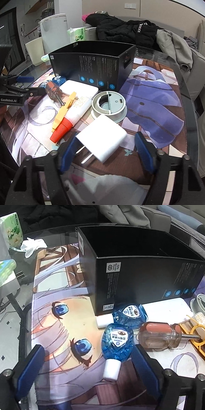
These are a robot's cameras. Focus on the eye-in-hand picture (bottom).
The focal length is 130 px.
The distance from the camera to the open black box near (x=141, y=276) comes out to 12.4cm.
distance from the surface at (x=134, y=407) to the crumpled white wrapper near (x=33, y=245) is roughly 37.7cm
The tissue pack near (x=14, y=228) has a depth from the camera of 26.2cm.
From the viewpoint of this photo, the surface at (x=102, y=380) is 10.4cm away.
